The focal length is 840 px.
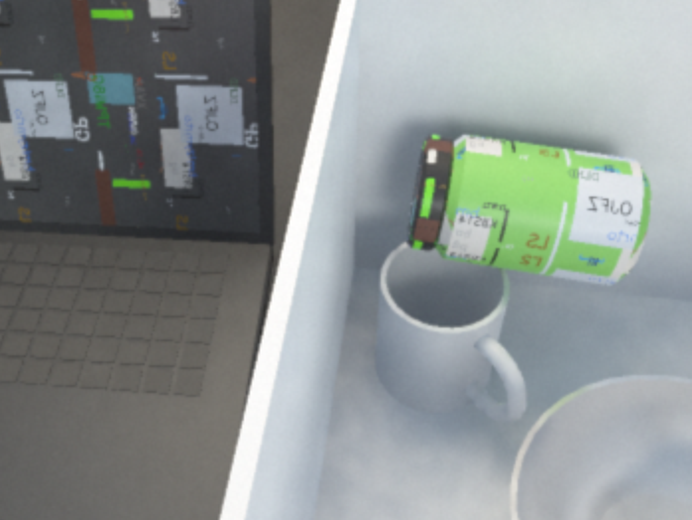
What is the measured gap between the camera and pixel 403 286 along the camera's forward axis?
1.662 feet

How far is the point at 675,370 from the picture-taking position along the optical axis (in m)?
0.52

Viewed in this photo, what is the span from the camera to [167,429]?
1.571 feet

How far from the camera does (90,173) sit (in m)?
0.55

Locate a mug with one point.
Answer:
(445, 356)

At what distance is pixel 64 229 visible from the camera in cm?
57.7

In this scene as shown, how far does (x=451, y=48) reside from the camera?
43.7 cm

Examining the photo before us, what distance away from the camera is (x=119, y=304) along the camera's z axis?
537mm

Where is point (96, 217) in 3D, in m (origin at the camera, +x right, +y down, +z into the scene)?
(-0.173, -0.030, 0.571)

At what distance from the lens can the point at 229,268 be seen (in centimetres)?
56.0

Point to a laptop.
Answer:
(16, 237)

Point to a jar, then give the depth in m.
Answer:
(530, 207), 0.423 m
